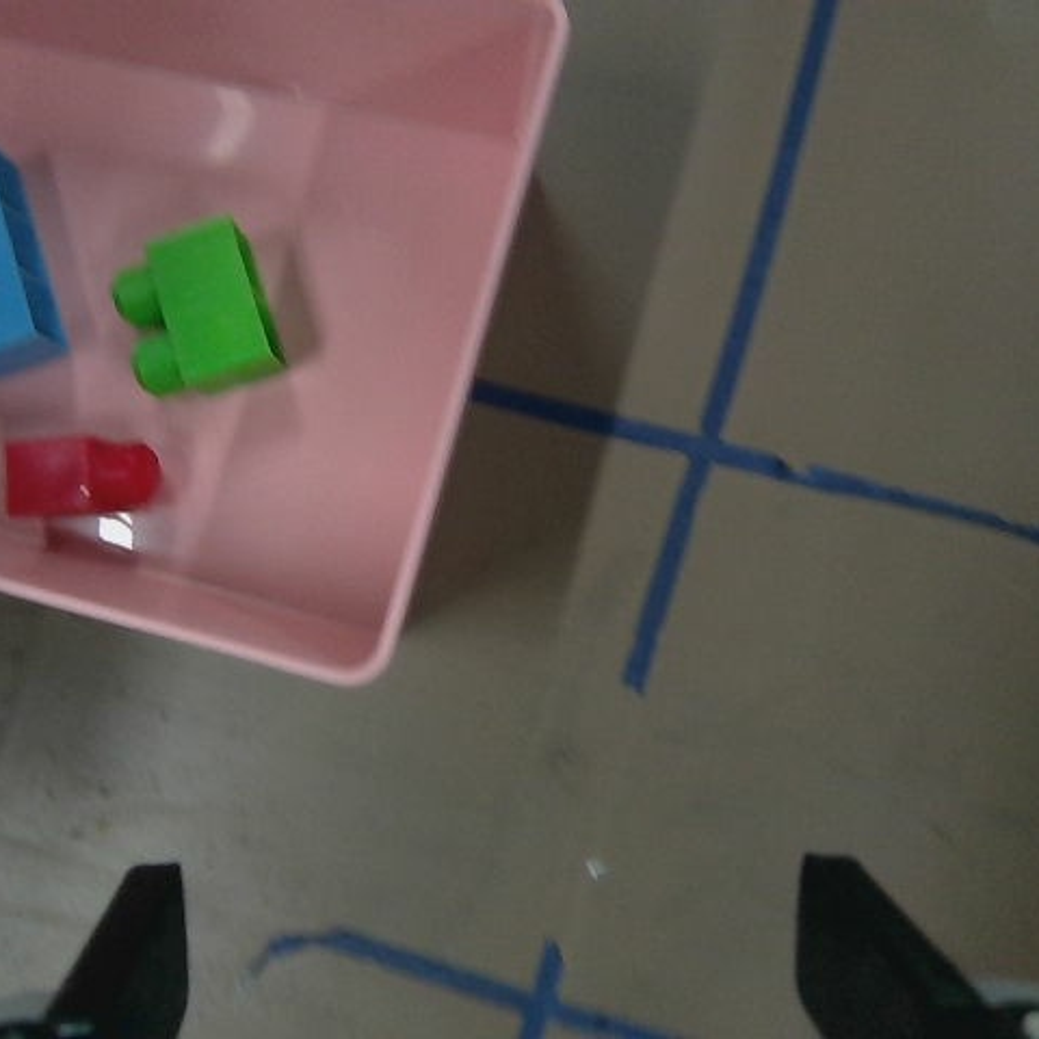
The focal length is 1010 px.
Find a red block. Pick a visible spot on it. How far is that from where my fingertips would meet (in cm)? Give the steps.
Where the fingertips would meet: pixel (485, 882), depth: about 16.0 cm
Red block: pixel (68, 475), depth: about 40.3 cm
Forward = object depth - fingertip depth = 40.3 - 16.0 = 24.3 cm
Right of the fingertips: about -14.9 cm
Down from the fingertips: about -7.5 cm
Total distance = sqrt(forward^2 + right^2 + down^2) = sqrt(24.3^2 + (-14.9)^2 + (-7.5)^2) = 29.5 cm
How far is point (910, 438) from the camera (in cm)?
40.6
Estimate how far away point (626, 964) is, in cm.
40.2
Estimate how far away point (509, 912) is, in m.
0.409
